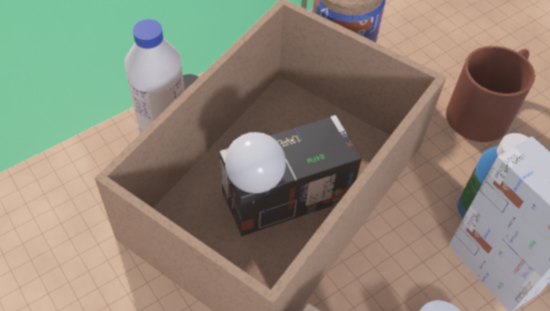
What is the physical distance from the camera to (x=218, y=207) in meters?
0.707

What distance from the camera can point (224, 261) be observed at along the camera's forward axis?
1.778 ft

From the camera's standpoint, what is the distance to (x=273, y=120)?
0.779 m

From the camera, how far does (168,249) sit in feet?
1.952

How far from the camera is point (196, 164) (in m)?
0.738

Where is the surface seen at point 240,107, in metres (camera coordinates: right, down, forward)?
(-0.041, -0.057, 0.767)

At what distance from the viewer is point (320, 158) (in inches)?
25.72

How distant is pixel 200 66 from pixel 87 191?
121.9 centimetres

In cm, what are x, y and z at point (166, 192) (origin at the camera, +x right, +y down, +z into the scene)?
(-12.0, 4.1, 71.1)

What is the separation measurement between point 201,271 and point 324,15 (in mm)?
331

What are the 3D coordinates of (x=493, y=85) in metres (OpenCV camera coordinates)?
(0.255, -0.082, 0.794)

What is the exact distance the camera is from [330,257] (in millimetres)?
641

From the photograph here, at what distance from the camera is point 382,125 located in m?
0.768

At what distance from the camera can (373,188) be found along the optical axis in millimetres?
644
